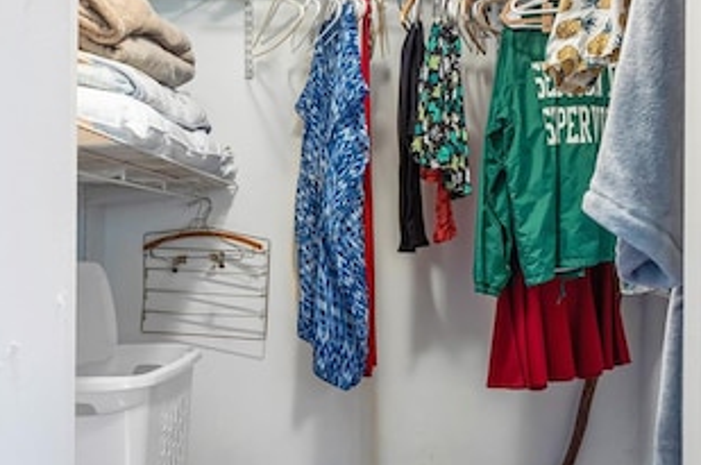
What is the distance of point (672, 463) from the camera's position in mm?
734

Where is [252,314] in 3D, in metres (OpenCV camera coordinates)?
(-0.31, 0.27, 2.04)

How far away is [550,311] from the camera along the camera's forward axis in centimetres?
178

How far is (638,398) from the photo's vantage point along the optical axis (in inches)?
80.2

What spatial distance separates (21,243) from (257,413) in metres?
1.56

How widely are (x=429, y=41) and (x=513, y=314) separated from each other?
796 millimetres

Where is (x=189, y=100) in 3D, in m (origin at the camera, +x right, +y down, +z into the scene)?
(-0.41, -0.32, 1.65)

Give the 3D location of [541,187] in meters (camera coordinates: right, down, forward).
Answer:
(0.50, -0.11, 1.70)

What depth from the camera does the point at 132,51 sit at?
1421 millimetres

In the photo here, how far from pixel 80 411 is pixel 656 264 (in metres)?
1.17

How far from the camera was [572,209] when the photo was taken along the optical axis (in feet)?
5.46

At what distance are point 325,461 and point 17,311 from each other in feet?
5.26

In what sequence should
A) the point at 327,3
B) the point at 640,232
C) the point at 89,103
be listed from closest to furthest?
the point at 640,232 < the point at 89,103 < the point at 327,3

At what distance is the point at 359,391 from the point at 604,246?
0.86 metres

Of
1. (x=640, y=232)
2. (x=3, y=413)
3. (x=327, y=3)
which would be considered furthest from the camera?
(x=327, y=3)

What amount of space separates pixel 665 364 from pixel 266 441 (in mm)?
1501

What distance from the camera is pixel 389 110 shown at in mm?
2042

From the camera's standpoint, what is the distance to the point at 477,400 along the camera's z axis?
202 cm

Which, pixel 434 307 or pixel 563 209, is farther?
pixel 434 307

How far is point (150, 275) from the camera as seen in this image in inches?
80.8

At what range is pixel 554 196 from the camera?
5.55ft

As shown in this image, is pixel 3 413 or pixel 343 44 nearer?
pixel 3 413

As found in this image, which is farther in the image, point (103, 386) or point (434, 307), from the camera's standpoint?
point (434, 307)
